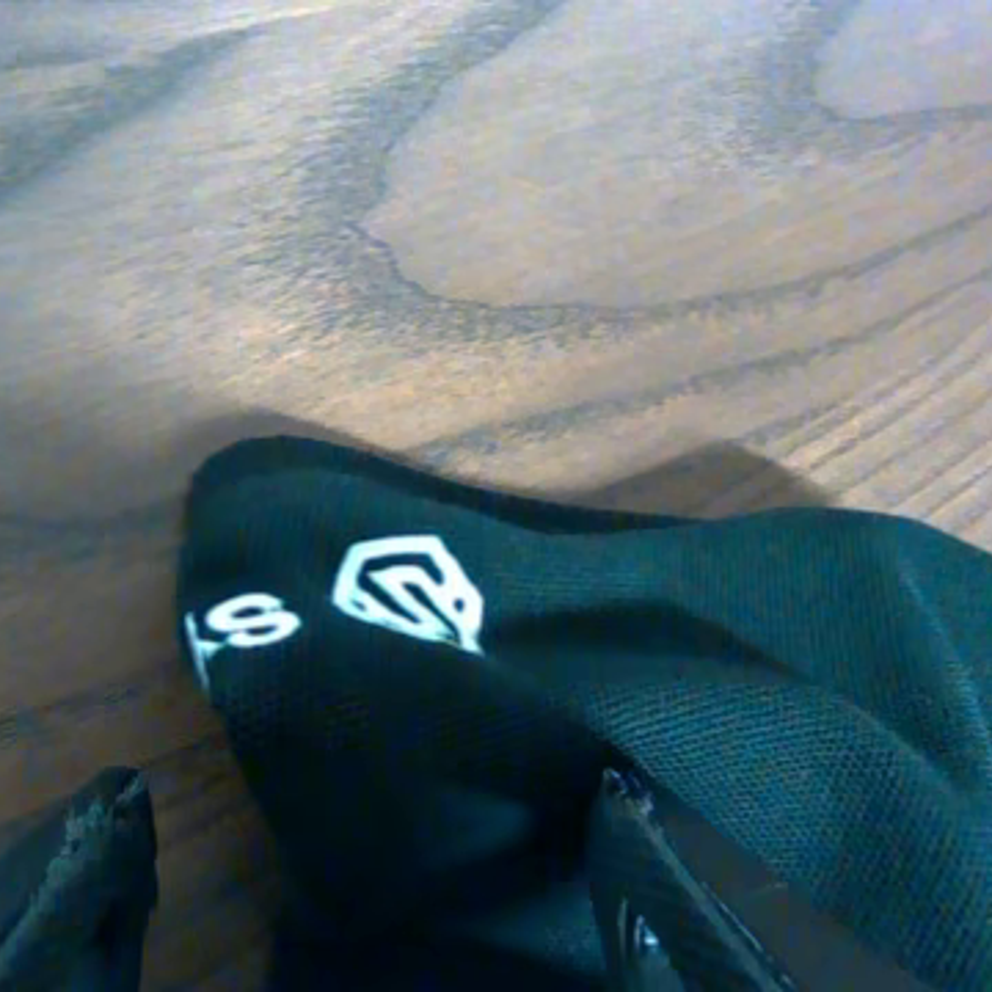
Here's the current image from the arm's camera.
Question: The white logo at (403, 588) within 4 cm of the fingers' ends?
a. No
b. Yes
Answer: b

